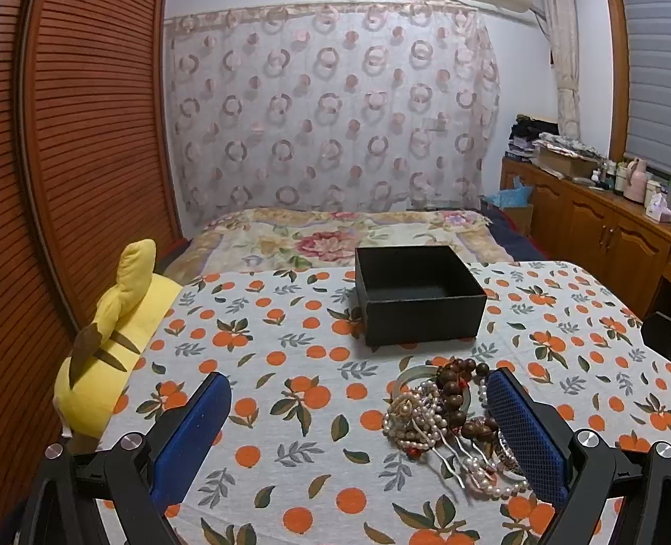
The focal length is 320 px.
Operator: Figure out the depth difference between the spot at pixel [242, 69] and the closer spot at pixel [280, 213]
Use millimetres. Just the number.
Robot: 261
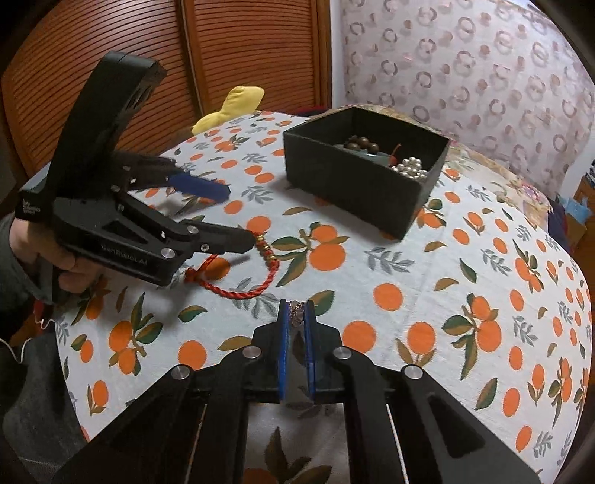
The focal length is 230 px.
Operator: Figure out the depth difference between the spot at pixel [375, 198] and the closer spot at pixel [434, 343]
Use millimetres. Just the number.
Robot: 46
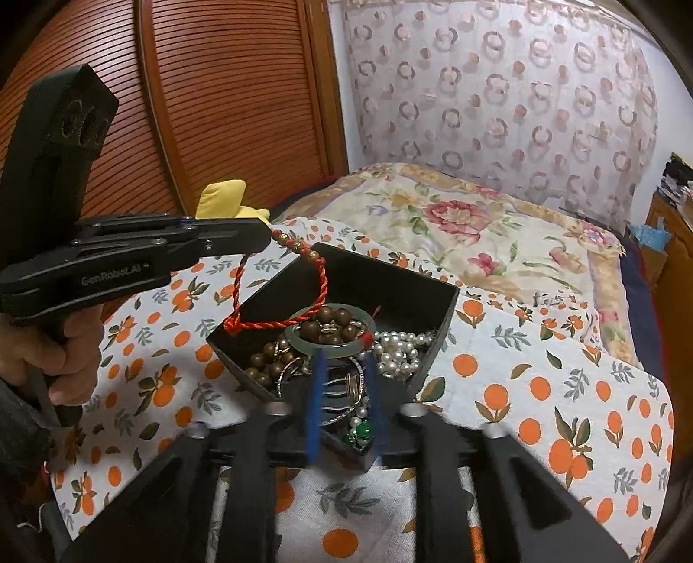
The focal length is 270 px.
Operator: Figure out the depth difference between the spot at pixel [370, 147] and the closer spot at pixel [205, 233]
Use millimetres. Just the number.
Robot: 1848
